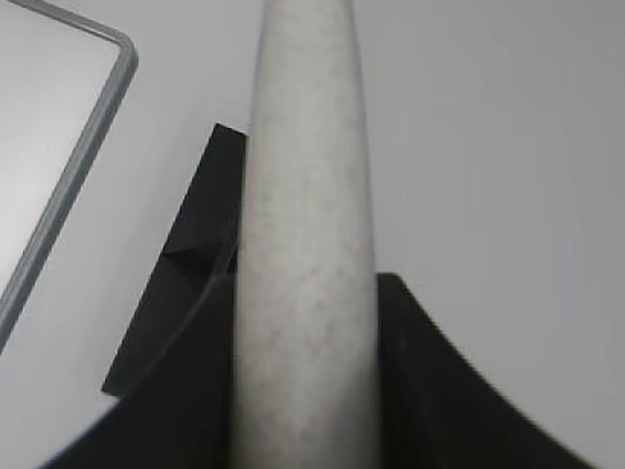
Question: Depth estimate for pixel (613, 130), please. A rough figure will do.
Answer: 49 centimetres

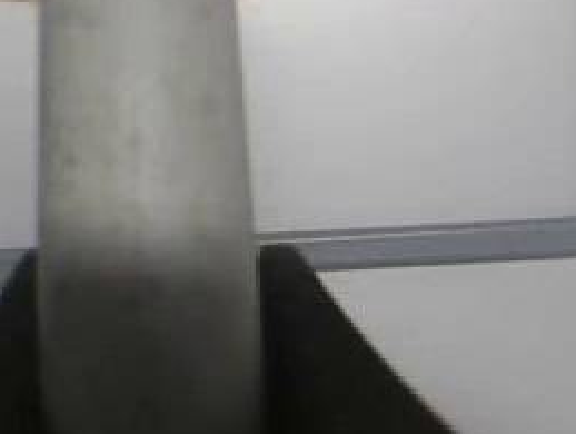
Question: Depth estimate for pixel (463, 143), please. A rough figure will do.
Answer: 25 centimetres

